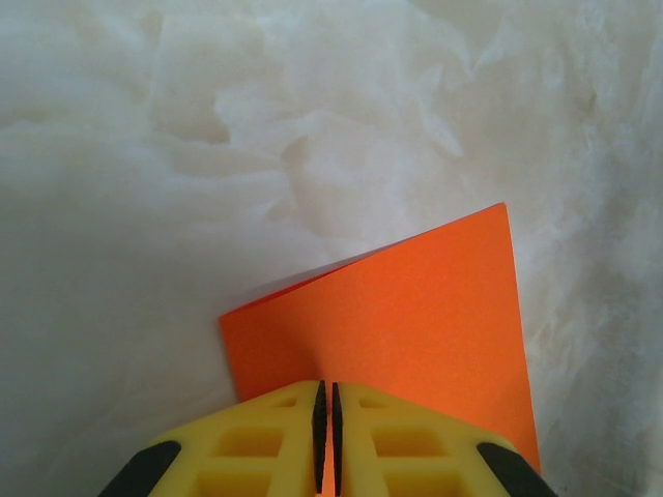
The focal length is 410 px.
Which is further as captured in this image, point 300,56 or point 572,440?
point 572,440

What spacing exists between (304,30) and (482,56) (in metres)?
0.062

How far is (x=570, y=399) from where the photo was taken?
161 millimetres

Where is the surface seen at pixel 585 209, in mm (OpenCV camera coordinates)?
(104, -17, 160)

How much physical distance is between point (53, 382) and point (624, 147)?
0.714 ft

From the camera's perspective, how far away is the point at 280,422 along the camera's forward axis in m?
0.070

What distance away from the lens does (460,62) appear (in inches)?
4.58

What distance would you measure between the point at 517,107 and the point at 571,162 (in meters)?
0.039

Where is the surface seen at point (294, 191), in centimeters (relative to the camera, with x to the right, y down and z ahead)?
(-0.7, -1.3, 9.0)

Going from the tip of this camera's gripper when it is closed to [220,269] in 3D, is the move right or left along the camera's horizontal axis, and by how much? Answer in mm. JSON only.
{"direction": "left", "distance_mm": 22}

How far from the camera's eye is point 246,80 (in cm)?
8.2

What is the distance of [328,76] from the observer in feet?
0.304

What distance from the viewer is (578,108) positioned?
6.03 inches

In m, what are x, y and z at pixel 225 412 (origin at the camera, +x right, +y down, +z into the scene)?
(-0.018, 0.029, 0.073)

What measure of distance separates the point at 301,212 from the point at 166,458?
5.3cm

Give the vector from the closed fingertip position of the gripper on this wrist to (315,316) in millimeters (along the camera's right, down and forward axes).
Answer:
(-3, -19, 0)

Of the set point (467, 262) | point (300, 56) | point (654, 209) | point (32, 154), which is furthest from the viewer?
point (654, 209)

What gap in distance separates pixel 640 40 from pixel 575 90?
2.46 inches

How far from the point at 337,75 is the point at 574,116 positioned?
108 millimetres

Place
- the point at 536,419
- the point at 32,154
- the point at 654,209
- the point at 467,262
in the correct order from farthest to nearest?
1. the point at 654,209
2. the point at 536,419
3. the point at 467,262
4. the point at 32,154

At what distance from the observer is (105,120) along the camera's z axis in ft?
0.227

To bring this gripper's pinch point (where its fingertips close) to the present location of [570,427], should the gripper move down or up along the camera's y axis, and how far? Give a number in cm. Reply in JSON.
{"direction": "down", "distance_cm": 3.6}

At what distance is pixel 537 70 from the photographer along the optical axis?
137 millimetres

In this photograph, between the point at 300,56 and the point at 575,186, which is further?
the point at 575,186

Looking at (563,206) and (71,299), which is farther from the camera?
(563,206)

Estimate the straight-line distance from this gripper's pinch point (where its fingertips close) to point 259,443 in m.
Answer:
0.026

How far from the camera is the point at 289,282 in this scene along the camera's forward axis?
9.0 cm
